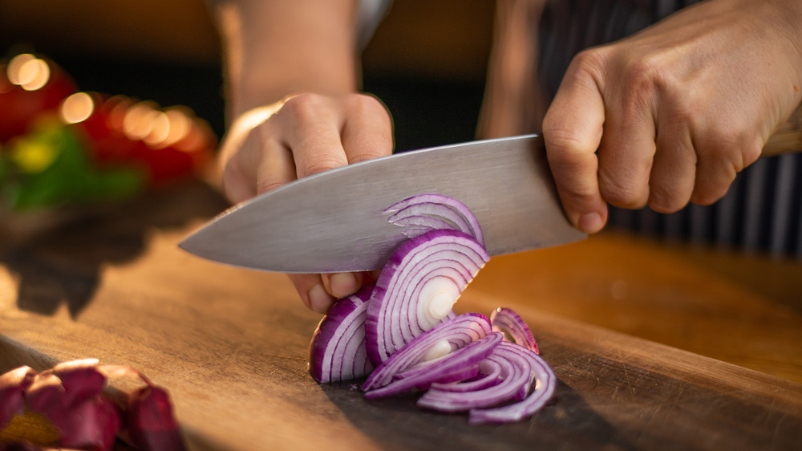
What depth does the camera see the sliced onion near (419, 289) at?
390 mm
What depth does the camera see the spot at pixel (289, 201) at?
389 mm
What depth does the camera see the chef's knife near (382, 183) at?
404 mm
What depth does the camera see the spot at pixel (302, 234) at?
398 mm
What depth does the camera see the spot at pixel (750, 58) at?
411 mm
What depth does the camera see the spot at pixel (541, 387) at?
371 mm
